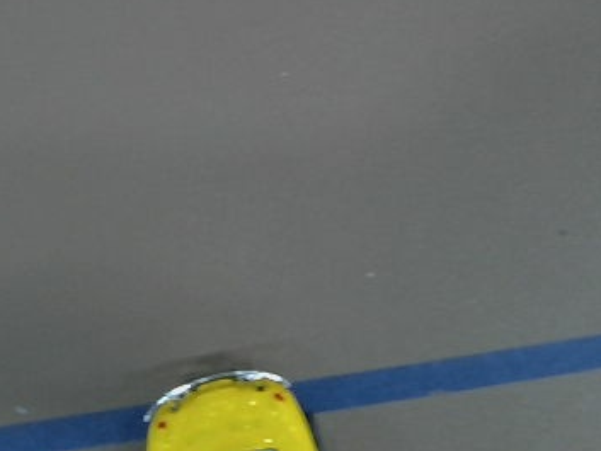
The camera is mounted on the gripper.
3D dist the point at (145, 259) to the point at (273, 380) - 4.8 centimetres
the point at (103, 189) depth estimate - 21.6 centimetres
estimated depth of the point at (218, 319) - 21.7 centimetres
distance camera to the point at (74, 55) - 21.7 centimetres
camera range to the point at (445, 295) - 22.0 centimetres
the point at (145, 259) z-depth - 21.6 centimetres
